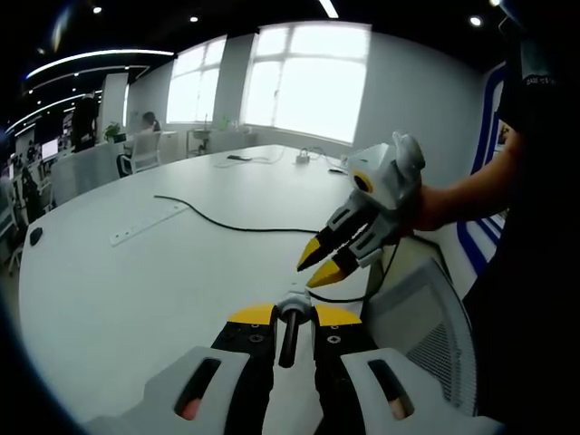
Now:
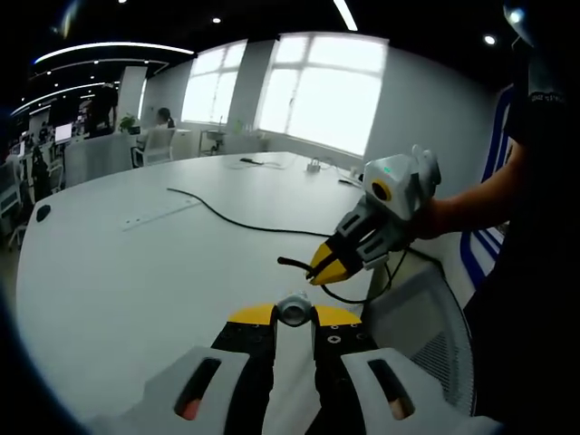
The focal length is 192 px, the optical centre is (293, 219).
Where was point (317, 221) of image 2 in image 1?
[309, 216]
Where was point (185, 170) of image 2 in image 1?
[172, 175]
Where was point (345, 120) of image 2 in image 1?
[332, 108]
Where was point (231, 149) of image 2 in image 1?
[218, 146]
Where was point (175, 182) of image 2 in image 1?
[163, 188]
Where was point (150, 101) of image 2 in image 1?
[134, 107]
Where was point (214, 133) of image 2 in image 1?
[200, 132]
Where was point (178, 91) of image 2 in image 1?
[161, 93]
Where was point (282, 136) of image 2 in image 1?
[269, 129]
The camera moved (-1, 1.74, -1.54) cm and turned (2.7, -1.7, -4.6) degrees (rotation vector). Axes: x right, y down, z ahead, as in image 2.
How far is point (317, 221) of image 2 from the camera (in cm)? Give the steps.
Same point in image 1: (309, 216)
Lens distortion: small
Corrected for the turn = (309, 216) rotated by (-2.7, 1.7, 4.6) degrees = (315, 227)
Parallax in y = 227 - 221 = 6 px, too small to triangulate
Depth ≈ 67.7 cm
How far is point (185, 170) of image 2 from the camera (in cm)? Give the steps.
Same point in image 1: (172, 175)
Lens distortion: too large to triangulate
Depth ≈ 88.4 cm
